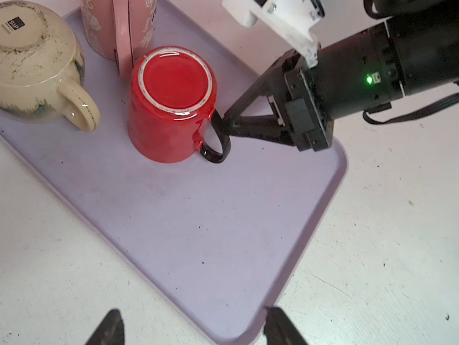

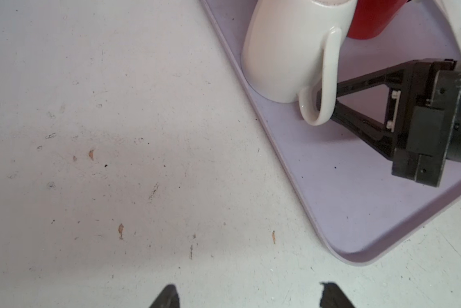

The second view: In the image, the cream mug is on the right.
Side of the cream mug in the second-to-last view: left.
